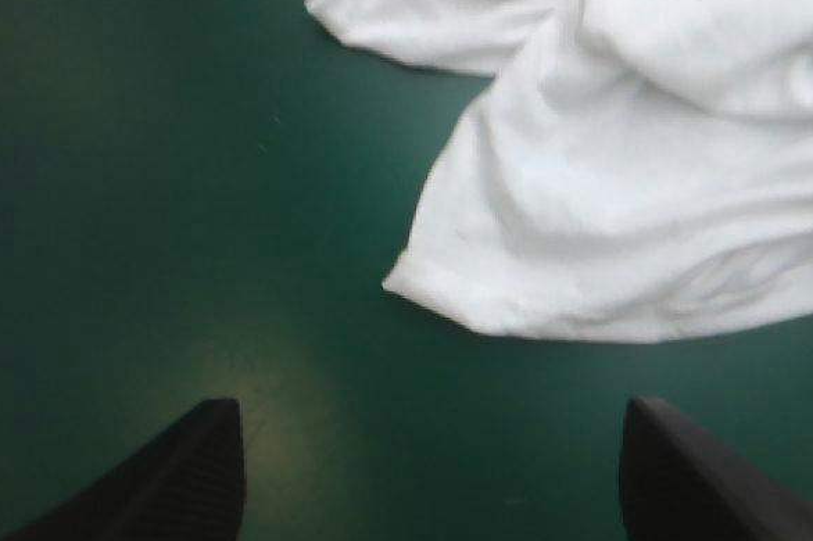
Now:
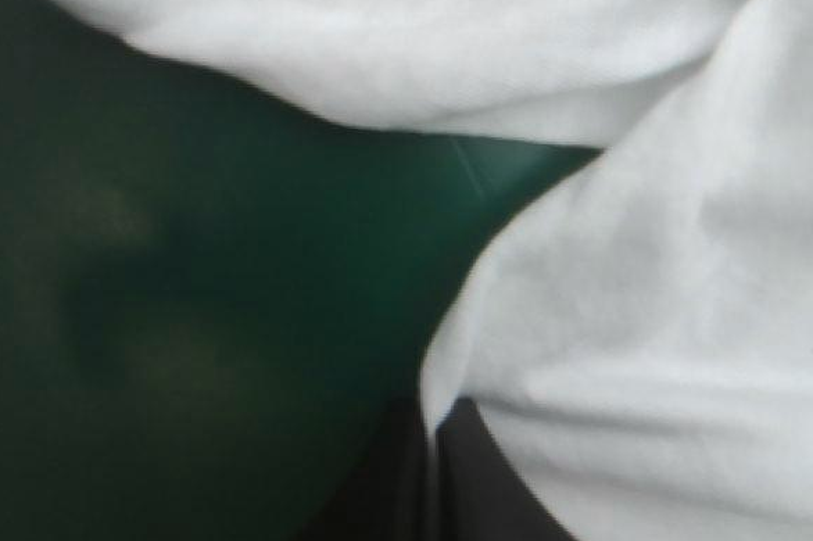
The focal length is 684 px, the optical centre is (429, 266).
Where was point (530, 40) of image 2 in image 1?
out of view
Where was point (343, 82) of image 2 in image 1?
[408, 12]
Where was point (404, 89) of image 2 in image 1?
[432, 14]
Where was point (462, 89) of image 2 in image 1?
[455, 13]
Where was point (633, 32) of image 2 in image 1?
out of view
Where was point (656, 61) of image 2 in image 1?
[537, 4]
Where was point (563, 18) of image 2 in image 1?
out of view
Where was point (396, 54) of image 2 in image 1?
[429, 2]
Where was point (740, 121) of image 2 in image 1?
[571, 22]
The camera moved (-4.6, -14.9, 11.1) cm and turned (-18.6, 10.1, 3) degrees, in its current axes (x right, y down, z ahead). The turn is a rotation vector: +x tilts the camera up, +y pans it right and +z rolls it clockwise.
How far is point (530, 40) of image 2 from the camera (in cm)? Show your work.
Same point in image 1: out of view, so can't triangulate
Depth ≈ 10.7 cm
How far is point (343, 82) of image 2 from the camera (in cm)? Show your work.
Same point in image 1: (408, 12)
Lens distortion: small
Corrected for the turn = (408, 12) rotated by (18.6, -10.1, -3) degrees = (243, -294)
Parallax in y = -294 − 82 = -376 px
Pixels from centre = -294 − 266 = -560 px
Depth = (focal length × move down − pixels from centre × move ahead) / parallax = (684 × (-14.9) − (-560) × 11.1) / (-376) = (-10191.6 − (-6216)) / (-376) = -3975.6 / (-376) = 10.6 cm
